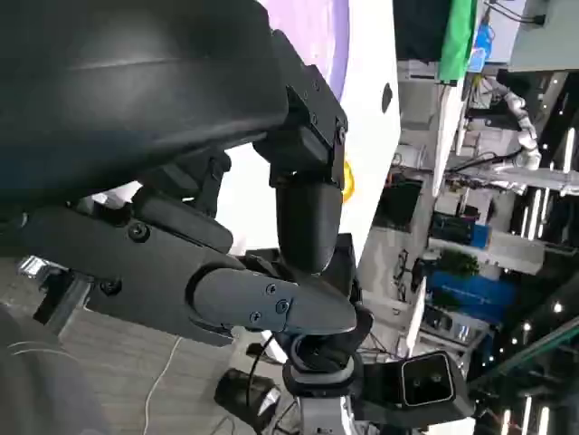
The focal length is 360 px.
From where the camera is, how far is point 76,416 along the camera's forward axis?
0.913ft

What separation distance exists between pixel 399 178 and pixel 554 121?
225.0cm

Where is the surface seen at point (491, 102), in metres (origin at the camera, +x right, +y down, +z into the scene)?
(1.544, -0.910, 2.762)

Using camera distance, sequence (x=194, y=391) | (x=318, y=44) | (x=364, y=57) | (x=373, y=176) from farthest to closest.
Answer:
(x=194, y=391), (x=373, y=176), (x=364, y=57), (x=318, y=44)

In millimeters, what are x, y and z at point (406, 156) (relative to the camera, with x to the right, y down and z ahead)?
(926, -517, 2936)

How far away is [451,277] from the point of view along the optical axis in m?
4.77

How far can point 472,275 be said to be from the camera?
4658mm

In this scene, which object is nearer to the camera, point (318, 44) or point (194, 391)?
point (318, 44)

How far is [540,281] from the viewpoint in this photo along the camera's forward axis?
4.32 meters

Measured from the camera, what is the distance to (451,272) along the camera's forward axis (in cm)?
477.0

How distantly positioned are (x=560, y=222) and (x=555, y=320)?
1166 mm

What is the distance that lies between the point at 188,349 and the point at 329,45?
4.513 feet

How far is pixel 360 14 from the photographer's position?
483 mm

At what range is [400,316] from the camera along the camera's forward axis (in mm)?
3164

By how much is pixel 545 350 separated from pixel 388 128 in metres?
4.46

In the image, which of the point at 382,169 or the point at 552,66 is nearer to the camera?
the point at 382,169

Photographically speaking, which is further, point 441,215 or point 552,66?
point 441,215

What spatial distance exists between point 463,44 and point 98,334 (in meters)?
1.32

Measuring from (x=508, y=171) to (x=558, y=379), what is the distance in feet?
9.52

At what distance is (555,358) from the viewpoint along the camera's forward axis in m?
4.00

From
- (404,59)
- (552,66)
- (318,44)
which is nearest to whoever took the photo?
(318,44)

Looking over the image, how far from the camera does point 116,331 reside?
112.3 cm

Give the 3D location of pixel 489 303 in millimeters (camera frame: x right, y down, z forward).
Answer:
(2515, 1087, 4546)
